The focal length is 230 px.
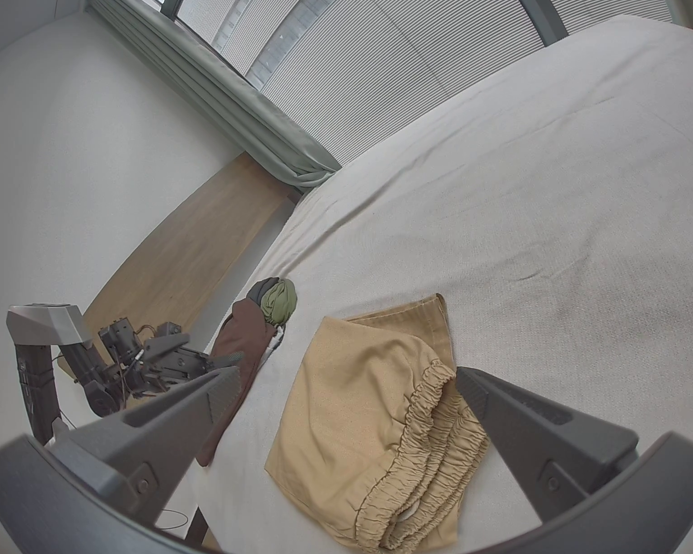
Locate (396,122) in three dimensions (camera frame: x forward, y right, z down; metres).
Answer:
(1.033, 0.261, -0.789)

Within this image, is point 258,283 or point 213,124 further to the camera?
point 213,124

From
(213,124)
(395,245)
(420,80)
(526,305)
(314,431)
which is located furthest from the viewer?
(213,124)

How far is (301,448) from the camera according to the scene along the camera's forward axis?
0.220 m

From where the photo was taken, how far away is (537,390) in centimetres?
14.5

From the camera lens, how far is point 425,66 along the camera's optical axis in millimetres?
784

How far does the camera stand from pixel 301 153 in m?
1.204

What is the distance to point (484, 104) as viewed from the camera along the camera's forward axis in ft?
1.677

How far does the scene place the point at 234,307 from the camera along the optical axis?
65.3 centimetres

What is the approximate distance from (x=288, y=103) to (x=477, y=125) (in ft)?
3.567

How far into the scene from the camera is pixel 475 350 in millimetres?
206

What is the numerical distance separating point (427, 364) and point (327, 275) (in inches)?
14.13

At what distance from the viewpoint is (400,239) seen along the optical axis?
41.0 centimetres

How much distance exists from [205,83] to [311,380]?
153.7 centimetres

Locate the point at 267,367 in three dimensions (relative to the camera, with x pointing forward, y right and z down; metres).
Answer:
(0.468, -0.165, 0.192)

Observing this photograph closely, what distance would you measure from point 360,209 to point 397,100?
78.0 centimetres

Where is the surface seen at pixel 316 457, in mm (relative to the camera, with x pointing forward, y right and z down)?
(202, -29, 181)

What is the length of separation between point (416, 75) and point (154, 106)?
1459mm

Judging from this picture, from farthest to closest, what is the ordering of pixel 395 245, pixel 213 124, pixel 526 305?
pixel 213 124 → pixel 395 245 → pixel 526 305

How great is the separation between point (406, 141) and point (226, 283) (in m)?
0.994

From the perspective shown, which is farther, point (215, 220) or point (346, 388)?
point (215, 220)

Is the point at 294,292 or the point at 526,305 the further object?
the point at 294,292

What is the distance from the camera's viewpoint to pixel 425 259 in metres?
0.334
